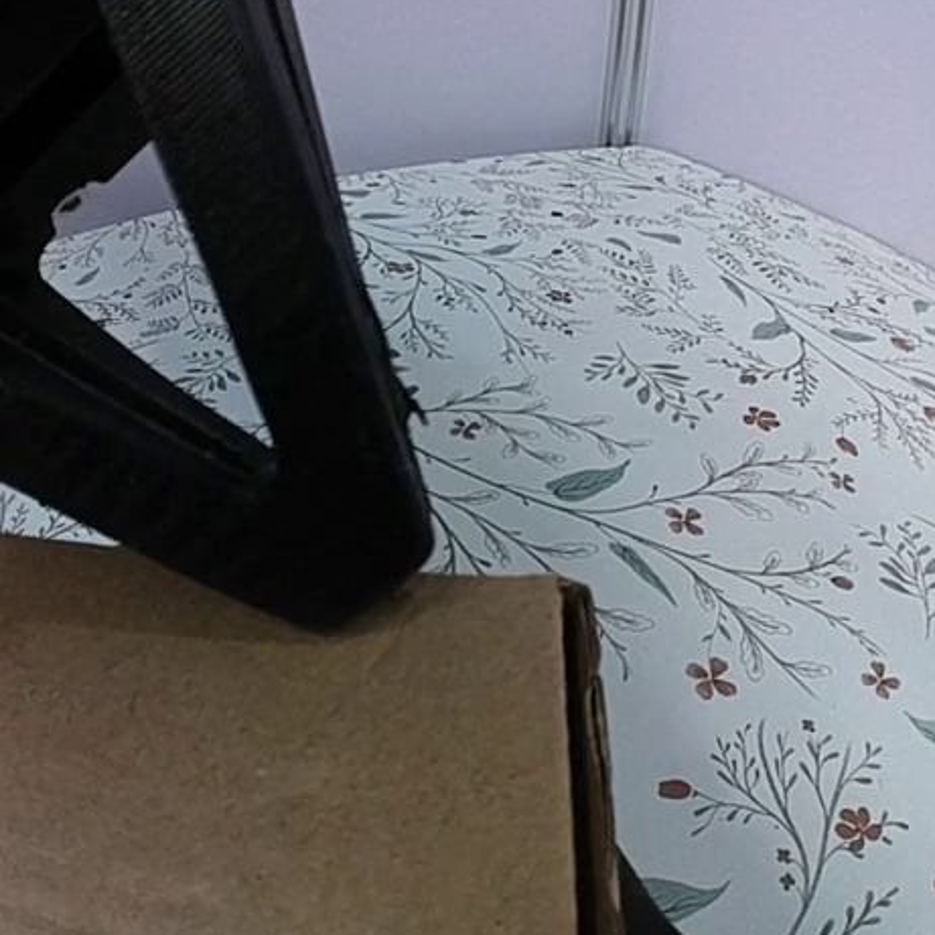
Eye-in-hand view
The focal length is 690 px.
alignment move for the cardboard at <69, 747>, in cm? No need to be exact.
left 4, up 4
